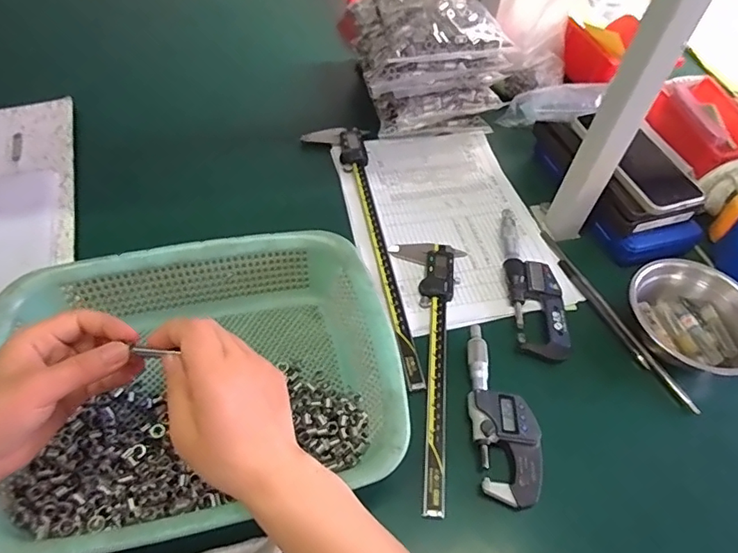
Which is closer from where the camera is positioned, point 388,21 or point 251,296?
point 251,296

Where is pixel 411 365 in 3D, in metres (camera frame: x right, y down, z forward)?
(0.040, 0.084, 0.474)

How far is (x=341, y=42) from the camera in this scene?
3.019ft

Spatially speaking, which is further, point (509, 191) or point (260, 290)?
point (509, 191)

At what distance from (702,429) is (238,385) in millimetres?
431

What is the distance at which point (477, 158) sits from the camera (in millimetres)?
669

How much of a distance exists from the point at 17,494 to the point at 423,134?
57.6 centimetres

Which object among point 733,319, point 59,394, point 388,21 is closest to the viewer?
point 59,394

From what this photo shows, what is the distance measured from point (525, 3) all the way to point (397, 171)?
0.917 ft

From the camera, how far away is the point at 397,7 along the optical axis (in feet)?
2.086

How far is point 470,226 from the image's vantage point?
589 mm

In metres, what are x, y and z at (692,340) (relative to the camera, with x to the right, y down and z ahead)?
(0.311, 0.062, 0.487)

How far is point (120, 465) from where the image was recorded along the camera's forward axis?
38.0 cm

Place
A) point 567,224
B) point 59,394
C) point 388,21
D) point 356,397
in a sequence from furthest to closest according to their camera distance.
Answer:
point 388,21 > point 567,224 > point 356,397 > point 59,394

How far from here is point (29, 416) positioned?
0.958ft

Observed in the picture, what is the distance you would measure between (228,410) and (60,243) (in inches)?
13.81

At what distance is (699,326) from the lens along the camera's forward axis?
50.3 cm

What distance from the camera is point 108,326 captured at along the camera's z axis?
1.093 feet

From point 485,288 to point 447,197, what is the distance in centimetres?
14.0

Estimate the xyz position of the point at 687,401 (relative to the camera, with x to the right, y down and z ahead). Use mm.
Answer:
(295, 116, 468)

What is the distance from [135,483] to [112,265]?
0.174 metres

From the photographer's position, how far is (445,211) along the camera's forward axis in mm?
602

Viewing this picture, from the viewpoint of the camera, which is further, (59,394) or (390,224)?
(390,224)
